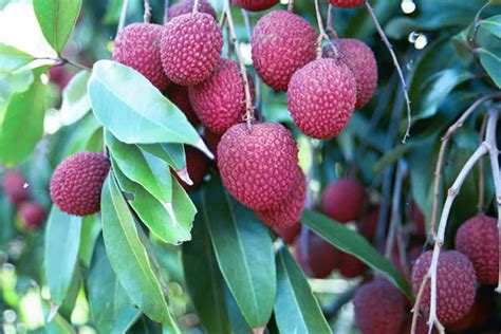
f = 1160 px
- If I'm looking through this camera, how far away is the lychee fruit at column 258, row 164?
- ~493 millimeters
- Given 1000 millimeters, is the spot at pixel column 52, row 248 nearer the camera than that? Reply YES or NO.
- YES
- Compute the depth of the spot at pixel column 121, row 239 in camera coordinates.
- ~504 millimeters
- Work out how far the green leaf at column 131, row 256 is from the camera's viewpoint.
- ~499 millimeters
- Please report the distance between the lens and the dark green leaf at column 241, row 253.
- ~555 millimeters
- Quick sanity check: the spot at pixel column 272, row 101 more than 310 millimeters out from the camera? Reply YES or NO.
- YES
